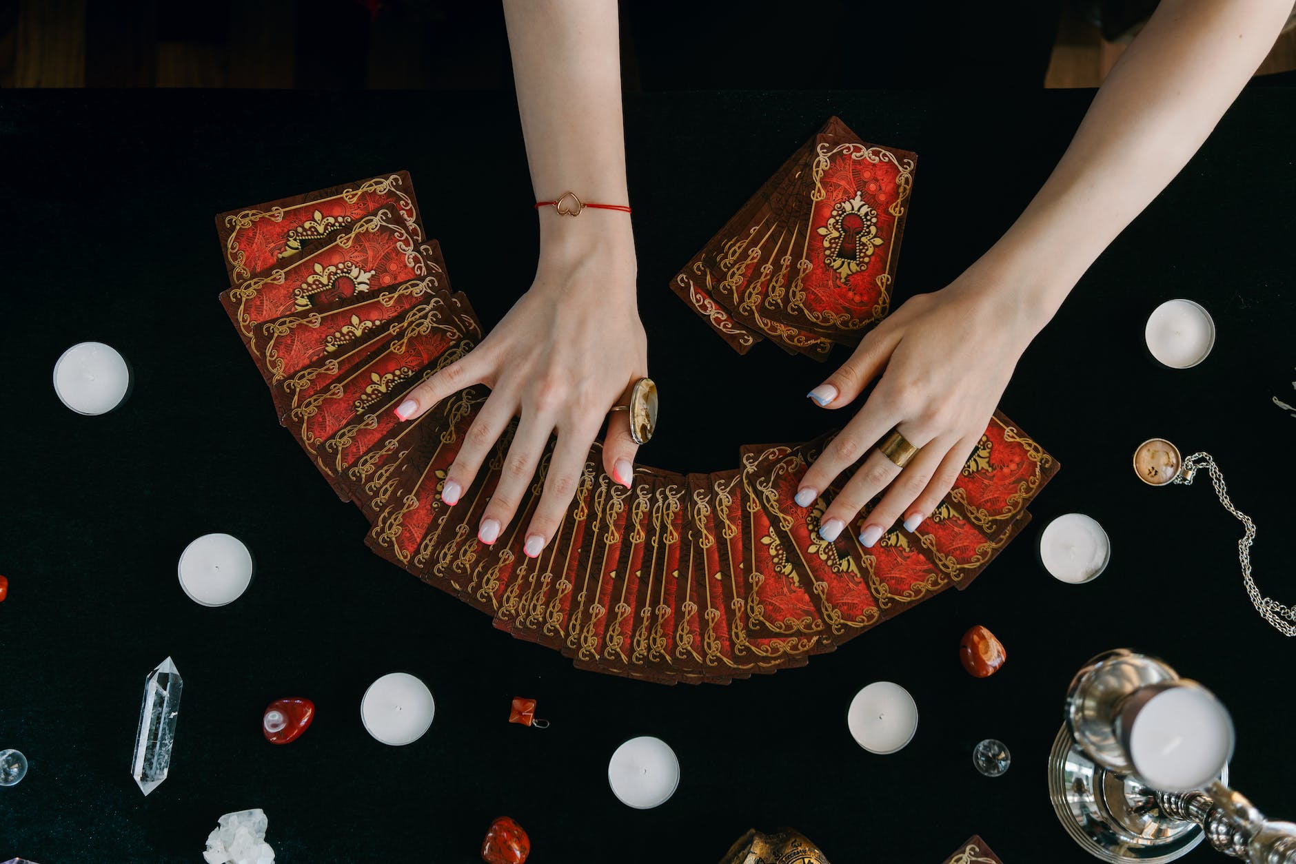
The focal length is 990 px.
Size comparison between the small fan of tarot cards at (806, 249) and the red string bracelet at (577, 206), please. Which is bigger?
The small fan of tarot cards.

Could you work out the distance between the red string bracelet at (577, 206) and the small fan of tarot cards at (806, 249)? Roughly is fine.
124 millimeters.

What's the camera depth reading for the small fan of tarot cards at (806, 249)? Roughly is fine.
527 millimeters.

